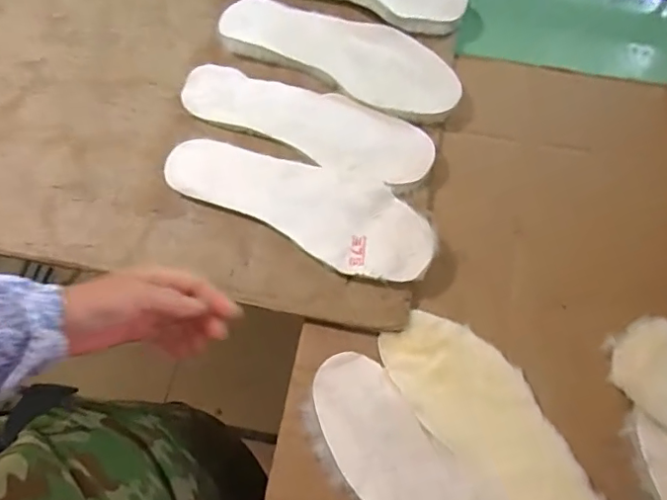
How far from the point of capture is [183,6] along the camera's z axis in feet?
2.17

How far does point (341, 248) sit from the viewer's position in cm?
51.4

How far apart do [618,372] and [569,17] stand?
0.46 meters

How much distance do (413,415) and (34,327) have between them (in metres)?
0.29

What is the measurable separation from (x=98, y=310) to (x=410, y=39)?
0.43 meters

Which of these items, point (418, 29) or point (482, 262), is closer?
point (482, 262)

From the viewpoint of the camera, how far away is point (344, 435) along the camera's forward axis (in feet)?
1.50

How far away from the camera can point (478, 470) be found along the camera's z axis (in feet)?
1.44

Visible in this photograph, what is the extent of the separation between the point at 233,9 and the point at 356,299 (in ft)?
1.20

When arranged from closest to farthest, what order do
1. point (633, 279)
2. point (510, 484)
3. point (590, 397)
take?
point (510, 484)
point (590, 397)
point (633, 279)

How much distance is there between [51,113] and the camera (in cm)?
60.7

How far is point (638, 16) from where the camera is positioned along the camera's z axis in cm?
67.2

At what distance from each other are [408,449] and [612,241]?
0.29 metres

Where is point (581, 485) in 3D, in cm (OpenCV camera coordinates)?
(19.5, 18.5, 42.6)

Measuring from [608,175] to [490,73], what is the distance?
0.17 m

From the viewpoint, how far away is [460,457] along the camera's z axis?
0.45 meters

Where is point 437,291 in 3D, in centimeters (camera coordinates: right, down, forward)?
(9.8, 4.0, 51.8)

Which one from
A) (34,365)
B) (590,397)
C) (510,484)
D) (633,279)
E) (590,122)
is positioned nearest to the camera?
(34,365)

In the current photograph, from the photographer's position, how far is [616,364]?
479mm

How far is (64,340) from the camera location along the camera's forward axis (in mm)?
392

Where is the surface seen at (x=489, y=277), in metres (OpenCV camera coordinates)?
(0.152, 0.026, 0.532)

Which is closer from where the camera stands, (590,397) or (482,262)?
(590,397)
